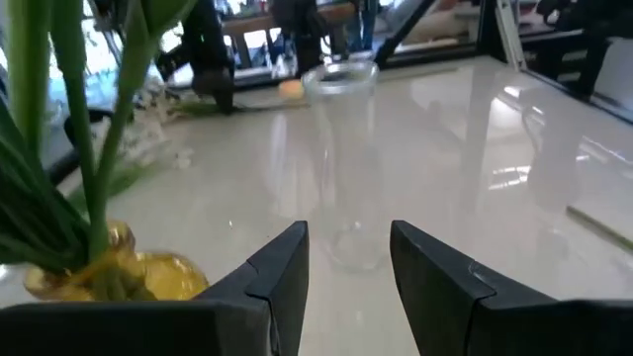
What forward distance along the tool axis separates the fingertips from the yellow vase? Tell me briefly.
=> 0.015 m forward.
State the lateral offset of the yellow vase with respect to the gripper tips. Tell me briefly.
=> Looks like 0.072 m to the left.
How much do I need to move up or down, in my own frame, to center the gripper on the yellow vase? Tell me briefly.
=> 0.028 m down relative to the gripper axis.
